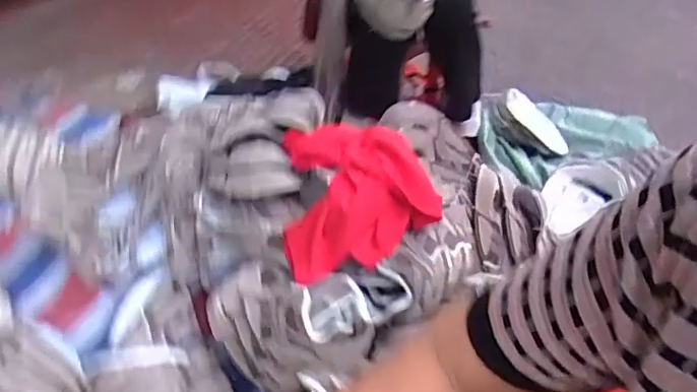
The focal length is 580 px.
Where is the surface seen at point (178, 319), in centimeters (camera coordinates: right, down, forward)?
(-26.1, 19.0, 88.4)

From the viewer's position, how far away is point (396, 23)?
3.705 ft

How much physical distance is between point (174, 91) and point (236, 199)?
81.6 centimetres

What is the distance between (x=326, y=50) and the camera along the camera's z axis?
1439mm

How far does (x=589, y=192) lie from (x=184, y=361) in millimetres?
859

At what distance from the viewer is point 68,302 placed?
1009 mm

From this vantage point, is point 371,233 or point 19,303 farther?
point 19,303

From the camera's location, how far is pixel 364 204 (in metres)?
0.794

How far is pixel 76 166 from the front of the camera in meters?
1.164

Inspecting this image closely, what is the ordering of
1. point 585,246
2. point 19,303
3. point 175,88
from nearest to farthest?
point 585,246, point 19,303, point 175,88

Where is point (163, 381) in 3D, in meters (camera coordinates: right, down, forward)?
(-0.248, 0.248, 0.770)

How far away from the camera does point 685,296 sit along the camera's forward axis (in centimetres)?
23.1

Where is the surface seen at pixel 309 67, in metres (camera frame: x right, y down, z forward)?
(-0.117, -0.385, 1.722)

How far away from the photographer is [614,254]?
275mm

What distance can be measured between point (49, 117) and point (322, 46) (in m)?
0.912

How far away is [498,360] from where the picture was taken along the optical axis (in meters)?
0.339

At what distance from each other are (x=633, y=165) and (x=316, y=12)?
78.5cm

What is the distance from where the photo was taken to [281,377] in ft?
2.483

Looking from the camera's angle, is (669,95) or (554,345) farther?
(669,95)

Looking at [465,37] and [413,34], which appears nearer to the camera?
[413,34]

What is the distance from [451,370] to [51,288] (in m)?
0.954

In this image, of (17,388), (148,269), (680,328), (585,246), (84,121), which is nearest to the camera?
(680,328)

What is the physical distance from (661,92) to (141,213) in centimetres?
166.6
